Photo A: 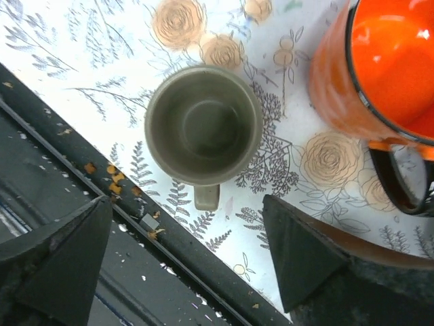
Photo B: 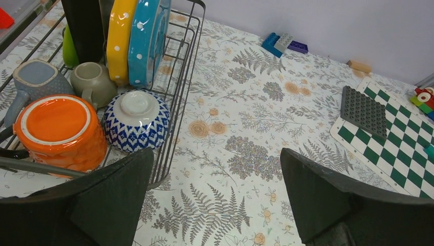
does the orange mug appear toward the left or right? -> left
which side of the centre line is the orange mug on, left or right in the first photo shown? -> right
